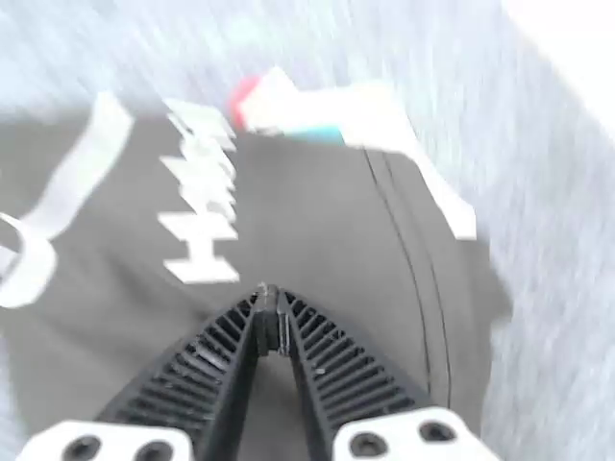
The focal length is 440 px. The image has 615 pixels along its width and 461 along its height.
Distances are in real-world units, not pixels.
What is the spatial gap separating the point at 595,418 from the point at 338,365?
0.296 m

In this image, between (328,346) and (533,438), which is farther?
(533,438)

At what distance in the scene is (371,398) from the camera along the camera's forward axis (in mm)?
83

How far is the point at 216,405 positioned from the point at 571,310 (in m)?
0.323

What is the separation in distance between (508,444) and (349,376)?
0.768 ft

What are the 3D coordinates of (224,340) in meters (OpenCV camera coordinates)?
(-0.017, 0.027, 0.104)

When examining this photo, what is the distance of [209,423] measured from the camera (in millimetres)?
78

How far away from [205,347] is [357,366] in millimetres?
35

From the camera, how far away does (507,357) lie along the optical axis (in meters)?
0.287

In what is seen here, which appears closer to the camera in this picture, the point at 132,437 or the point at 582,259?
the point at 132,437

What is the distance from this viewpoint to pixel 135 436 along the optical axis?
71mm

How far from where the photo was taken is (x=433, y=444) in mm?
71

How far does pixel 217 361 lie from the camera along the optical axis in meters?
0.096

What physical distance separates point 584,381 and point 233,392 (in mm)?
307

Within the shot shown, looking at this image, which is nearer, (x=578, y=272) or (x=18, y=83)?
(x=18, y=83)

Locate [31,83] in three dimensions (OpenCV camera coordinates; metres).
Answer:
(-0.153, -0.082, 0.252)

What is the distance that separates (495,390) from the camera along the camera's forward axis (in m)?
0.275

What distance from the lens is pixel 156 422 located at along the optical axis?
79 millimetres

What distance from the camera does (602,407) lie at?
0.300 meters

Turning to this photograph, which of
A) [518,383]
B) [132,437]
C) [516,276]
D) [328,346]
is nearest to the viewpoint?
[132,437]

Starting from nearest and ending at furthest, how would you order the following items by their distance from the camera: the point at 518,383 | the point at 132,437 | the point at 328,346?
the point at 132,437, the point at 328,346, the point at 518,383

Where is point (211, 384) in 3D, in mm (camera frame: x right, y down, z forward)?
(-17, 32, 89)
